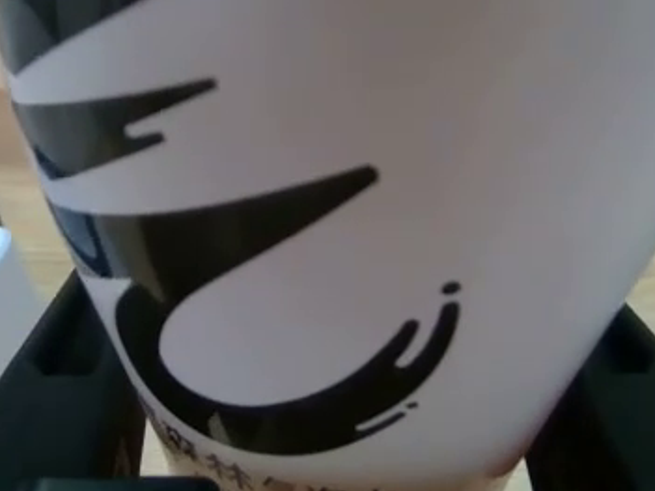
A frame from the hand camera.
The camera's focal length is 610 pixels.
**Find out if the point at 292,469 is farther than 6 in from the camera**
no

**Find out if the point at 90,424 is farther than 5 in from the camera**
no

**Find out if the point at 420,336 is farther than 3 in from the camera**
no

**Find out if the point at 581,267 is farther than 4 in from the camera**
no

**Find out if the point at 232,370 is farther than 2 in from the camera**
yes

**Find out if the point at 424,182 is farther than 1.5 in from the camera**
yes

